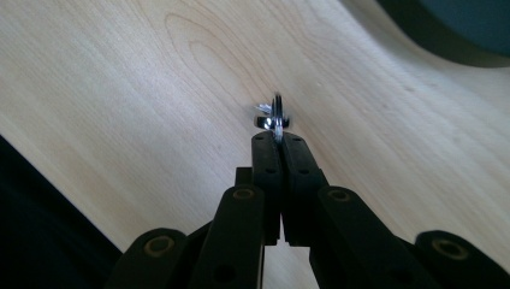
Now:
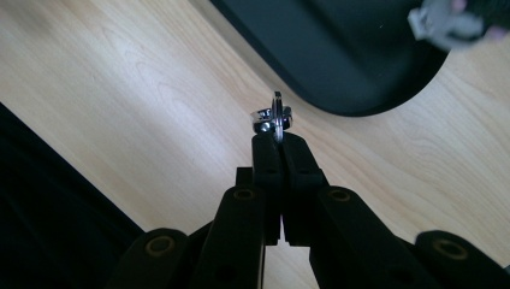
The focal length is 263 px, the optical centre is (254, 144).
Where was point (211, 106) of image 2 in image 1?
[254, 55]
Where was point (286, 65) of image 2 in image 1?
out of view
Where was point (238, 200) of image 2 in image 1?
on the gripper
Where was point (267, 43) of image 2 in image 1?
out of view
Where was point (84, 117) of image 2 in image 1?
[43, 74]
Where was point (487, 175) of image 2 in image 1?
out of view
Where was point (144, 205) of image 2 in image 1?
[137, 222]
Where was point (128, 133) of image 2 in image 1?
[113, 101]
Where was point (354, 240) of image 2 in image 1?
on the gripper
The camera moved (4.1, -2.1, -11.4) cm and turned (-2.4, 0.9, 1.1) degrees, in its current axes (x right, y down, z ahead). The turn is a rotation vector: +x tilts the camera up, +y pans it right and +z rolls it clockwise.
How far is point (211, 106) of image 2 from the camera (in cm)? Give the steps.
Match in image 1: (254, 55)
Lens distortion: small
Without the rotation = (254, 55) rotated by (2.4, -0.9, -1.1) degrees = (248, 43)
Parallax in y = 43 - 106 = -63 px
Pixels from centre = 43 - 144 = -101 px
Depth = (focal length × move down - pixels from centre × move ahead) / parallax = (263 × (-2.1) - (-101) × (-11.4)) / (-63) = (-552.3 - 1151.4) / (-63) = -1703.7 / (-63) = 27.0 cm
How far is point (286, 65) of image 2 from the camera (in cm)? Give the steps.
Match in image 1: out of view, so can't triangulate
Depth ≈ 25.4 cm
